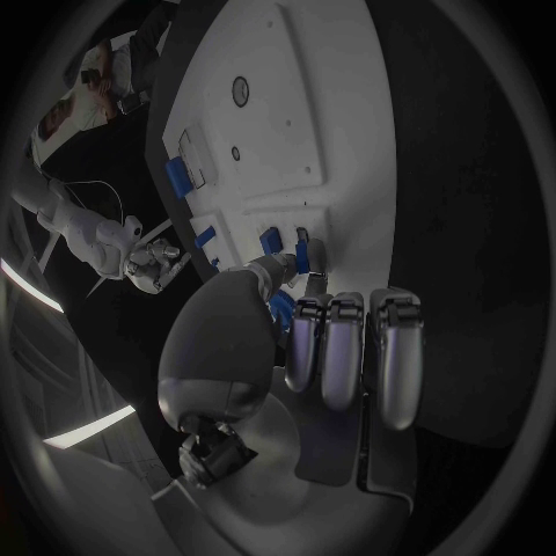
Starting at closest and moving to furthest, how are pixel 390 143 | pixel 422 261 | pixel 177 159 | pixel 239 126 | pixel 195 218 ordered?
pixel 390 143 < pixel 422 261 < pixel 239 126 < pixel 177 159 < pixel 195 218

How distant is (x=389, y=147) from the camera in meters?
0.070

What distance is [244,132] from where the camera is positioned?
0.120 metres

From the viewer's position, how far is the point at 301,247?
133mm

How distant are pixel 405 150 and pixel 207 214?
0.278 metres

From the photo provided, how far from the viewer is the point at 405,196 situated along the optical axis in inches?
3.16

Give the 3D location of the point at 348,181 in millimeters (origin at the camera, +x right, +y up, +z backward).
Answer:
(49, 56, -100)

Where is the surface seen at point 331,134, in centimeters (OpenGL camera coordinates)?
(3.5, 7.9, -8.9)

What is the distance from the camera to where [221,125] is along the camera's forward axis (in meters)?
0.130

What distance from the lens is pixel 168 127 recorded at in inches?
8.46

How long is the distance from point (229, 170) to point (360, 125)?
0.498 feet

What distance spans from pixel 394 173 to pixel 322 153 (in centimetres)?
5.1

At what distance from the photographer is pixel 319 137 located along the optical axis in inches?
3.61

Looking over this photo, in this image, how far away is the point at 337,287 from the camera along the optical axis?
162 mm

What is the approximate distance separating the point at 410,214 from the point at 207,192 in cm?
27.4

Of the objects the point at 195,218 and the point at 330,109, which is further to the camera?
the point at 195,218

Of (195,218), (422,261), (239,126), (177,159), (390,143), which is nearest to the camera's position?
(390,143)

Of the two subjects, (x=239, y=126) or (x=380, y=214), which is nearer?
(x=380, y=214)

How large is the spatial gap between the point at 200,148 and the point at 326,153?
170mm

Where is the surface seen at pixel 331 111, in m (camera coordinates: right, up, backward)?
(0.034, 0.089, -0.079)

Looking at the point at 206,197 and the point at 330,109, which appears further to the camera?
the point at 206,197

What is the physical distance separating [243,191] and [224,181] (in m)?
0.051

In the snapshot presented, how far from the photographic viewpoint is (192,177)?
20.7 cm
